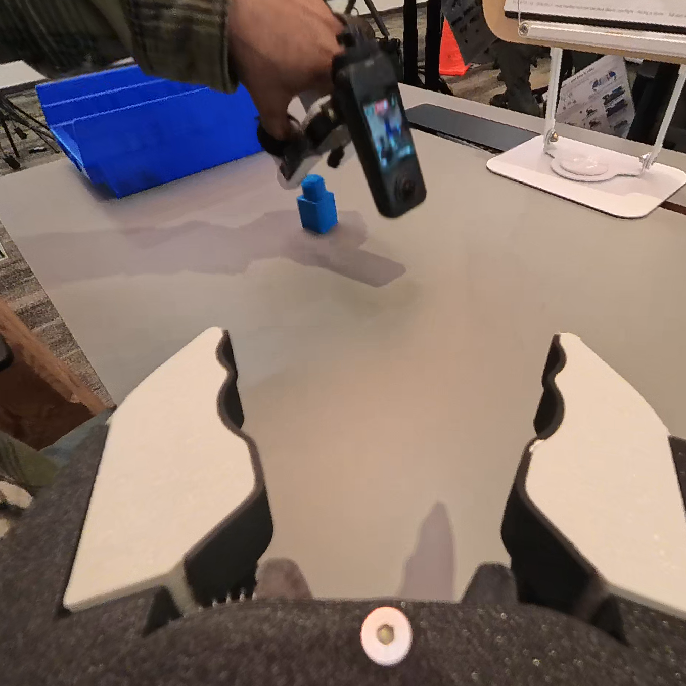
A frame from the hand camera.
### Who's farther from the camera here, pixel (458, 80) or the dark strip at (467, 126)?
pixel (458, 80)

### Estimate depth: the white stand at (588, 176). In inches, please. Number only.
19.8

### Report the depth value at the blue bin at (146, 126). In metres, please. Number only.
0.570

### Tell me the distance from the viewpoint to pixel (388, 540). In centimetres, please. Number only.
23.7

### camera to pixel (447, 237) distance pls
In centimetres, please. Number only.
45.5

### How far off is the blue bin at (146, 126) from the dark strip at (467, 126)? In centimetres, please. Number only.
48.4

